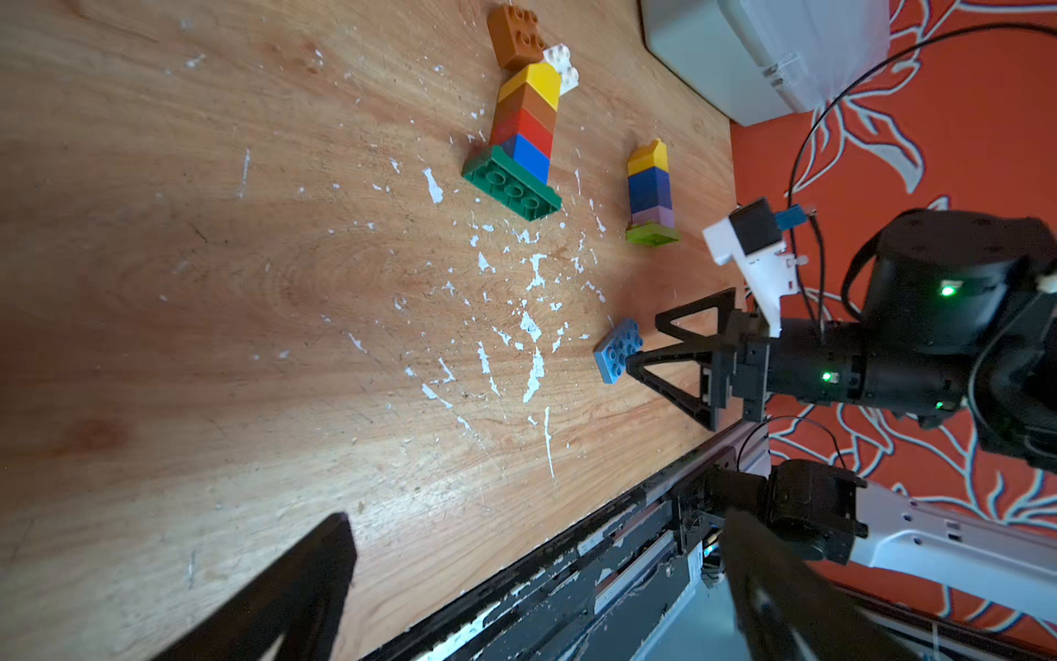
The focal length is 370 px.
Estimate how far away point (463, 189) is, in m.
0.24
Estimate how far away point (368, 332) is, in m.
0.19
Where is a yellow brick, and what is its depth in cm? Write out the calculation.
Pixel: (537, 74)
Opposite edges: (508, 80), (560, 87)
Span in the image = sqrt((560 - 508)^2 + (87 - 80)^2) = 52 px
True span: about 3.8 cm
Distance from the camera = focal length * true span / span in the image = 370 * 3.8 / 52 = 27.0 cm
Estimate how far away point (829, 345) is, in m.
0.27
